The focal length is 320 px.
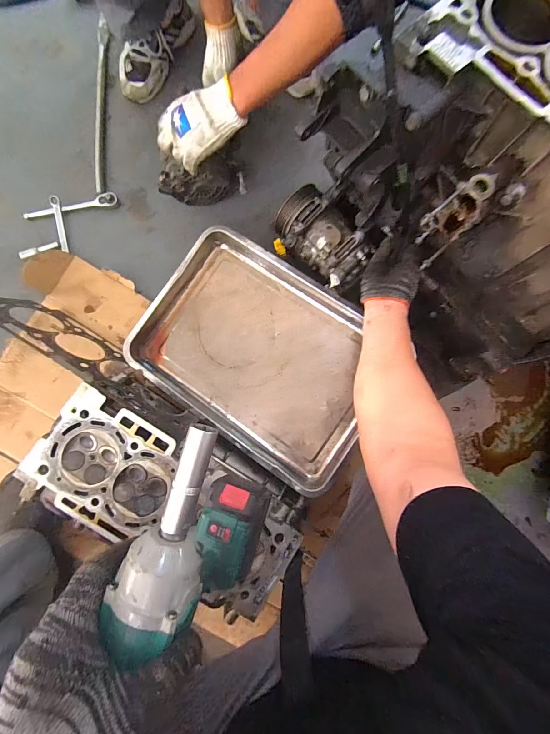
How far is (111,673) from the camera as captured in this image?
19.3cm

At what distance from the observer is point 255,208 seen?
0.777m

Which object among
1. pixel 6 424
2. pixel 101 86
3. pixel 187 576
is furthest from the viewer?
pixel 101 86

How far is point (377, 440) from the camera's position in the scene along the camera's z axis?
37.1 centimetres

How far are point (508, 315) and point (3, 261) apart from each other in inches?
39.97

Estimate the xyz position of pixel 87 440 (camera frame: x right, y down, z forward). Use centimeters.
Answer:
(-30.2, 11.9, 51.4)

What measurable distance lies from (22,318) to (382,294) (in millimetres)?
693

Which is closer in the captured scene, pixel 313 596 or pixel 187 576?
pixel 187 576

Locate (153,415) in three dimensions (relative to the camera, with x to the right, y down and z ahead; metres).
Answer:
(-0.207, 0.082, 0.543)

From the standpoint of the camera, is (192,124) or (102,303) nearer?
(192,124)

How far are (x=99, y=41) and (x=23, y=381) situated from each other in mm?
805

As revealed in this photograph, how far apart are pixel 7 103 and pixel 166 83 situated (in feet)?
1.159

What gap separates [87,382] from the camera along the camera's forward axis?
1.700 ft

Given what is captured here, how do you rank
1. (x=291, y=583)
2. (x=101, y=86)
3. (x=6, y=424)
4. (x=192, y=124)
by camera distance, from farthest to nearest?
(x=101, y=86), (x=6, y=424), (x=192, y=124), (x=291, y=583)

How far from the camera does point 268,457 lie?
2.059 feet

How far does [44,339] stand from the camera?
0.566 metres

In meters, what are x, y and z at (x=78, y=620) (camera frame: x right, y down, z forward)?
(-0.126, 0.163, 0.206)

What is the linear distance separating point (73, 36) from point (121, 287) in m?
0.617

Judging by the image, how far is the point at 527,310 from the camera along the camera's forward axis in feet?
1.719

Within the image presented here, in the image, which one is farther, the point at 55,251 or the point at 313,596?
the point at 55,251

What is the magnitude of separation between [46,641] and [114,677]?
4.7 cm

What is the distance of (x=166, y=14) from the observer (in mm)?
685

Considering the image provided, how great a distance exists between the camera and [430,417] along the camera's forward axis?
0.368 m
